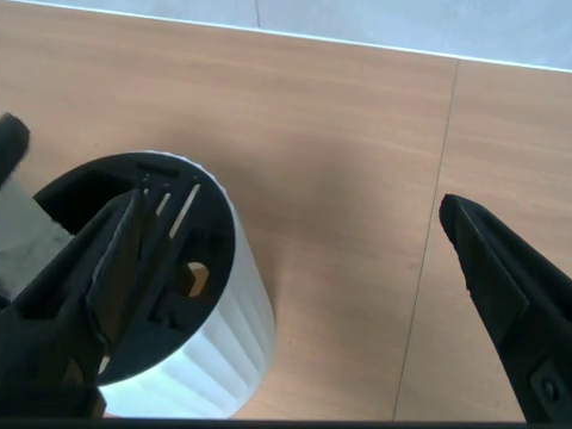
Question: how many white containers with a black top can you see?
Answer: there's just one.

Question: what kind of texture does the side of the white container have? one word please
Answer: ribbed

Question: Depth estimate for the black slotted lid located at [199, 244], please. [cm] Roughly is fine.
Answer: About 22 cm from the camera.

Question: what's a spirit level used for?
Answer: it's used to check whether a surface is level or plumb.

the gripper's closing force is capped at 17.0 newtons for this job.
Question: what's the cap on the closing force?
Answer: 17.0 newtons

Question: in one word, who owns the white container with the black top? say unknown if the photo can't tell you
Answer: unknown

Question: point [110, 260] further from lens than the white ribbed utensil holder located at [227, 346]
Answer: No.

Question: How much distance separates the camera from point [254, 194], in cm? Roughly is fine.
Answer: It's roughly 50 cm from the lens.

